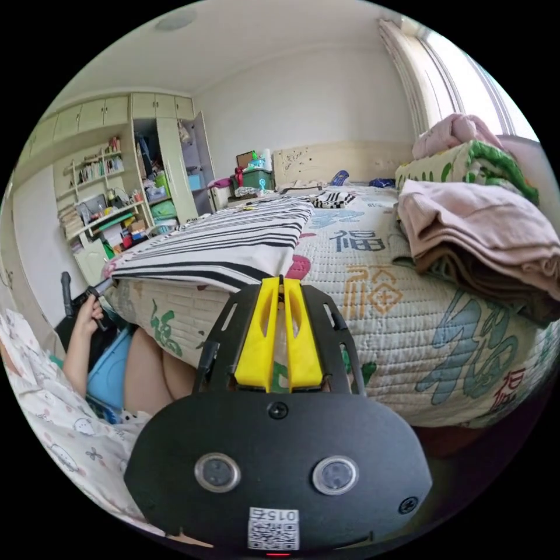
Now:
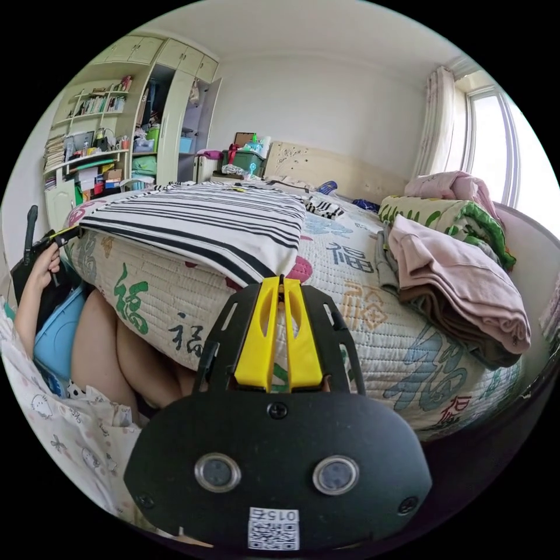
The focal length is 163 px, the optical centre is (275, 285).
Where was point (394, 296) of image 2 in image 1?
[409, 269]
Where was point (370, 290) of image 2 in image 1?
[378, 270]
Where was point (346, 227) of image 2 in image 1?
[356, 211]
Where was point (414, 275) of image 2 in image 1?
[425, 237]
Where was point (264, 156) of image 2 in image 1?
[269, 168]
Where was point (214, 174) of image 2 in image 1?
[230, 200]
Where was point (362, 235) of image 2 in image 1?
[375, 213]
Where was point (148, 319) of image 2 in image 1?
[180, 342]
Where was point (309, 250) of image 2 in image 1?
[309, 245]
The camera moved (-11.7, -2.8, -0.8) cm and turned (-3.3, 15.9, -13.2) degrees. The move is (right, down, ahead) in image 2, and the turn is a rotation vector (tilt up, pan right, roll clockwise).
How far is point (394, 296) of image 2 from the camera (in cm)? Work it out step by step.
In image 1: (409, 269)
Lens distortion: too large to triangulate
Estimated depth: about 41.3 cm
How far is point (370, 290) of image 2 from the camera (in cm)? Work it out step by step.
In image 1: (378, 270)
Lens distortion: too large to triangulate
Estimated depth: about 42.0 cm
